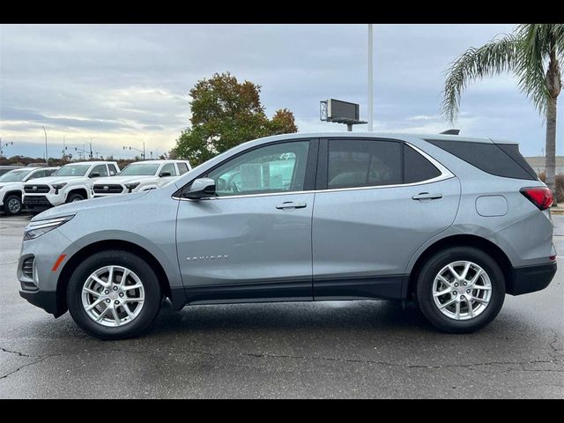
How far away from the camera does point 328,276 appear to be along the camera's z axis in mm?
4285

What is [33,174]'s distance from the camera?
18031 millimetres

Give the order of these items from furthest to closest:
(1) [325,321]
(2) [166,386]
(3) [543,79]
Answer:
(3) [543,79]
(1) [325,321]
(2) [166,386]

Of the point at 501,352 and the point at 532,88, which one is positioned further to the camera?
the point at 532,88

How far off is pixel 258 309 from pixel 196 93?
34721 mm

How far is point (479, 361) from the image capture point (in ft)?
12.5

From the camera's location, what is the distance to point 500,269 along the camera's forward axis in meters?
4.51

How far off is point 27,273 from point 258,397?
8.09 feet

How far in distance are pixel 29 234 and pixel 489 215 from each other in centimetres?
413

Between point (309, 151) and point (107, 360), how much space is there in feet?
8.10

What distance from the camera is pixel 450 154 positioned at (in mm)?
4531

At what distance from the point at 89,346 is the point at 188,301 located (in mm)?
904

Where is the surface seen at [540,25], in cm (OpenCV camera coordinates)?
(745, -535, 1402)

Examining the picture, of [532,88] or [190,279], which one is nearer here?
[190,279]

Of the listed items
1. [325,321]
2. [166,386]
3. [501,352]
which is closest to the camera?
[166,386]

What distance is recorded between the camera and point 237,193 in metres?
4.38

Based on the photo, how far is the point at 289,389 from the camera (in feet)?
11.0

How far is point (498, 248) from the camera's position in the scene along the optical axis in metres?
4.41

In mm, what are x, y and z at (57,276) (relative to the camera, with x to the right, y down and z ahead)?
(-1938, 560, 4203)

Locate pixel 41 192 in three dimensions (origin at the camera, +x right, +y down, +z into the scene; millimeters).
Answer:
(-7676, -606, 15547)

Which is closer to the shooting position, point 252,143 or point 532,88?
point 252,143

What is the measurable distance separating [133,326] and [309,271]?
1614 mm

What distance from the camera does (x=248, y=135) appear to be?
108 feet
